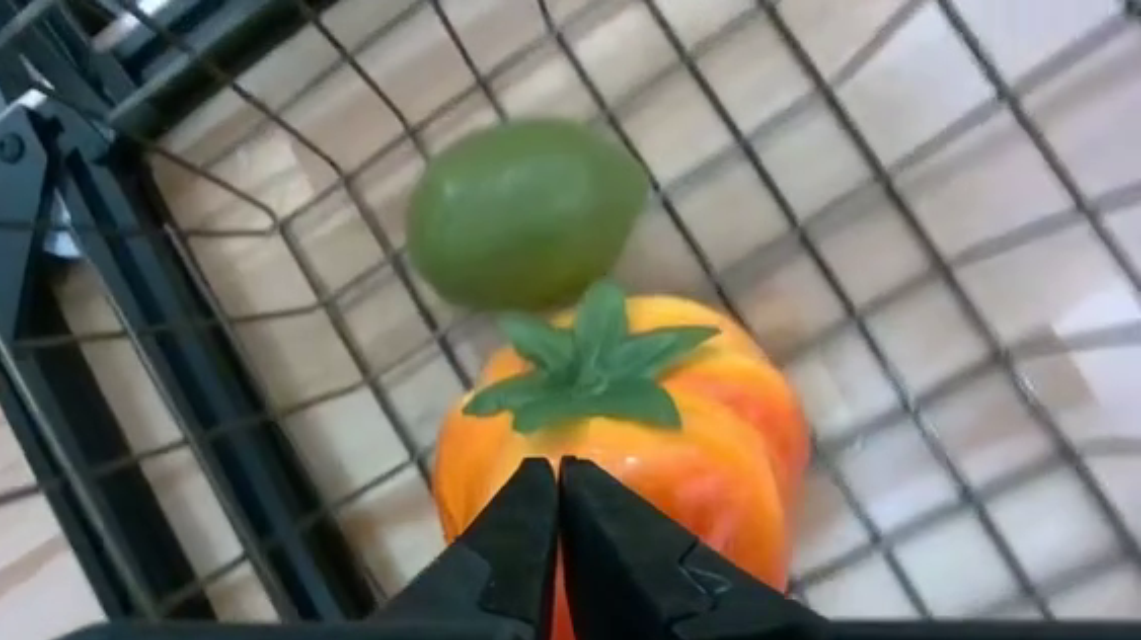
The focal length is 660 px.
How much distance separates the camera from the orange tomato? -> 11.6 centimeters
How far are the orange tomato at pixel (643, 438) and the lime at pixel (525, 209) from each other? -> 6.2 centimeters
Would the lime make it through a 7.2 centimeters-wide passage? Yes or no? -> Yes
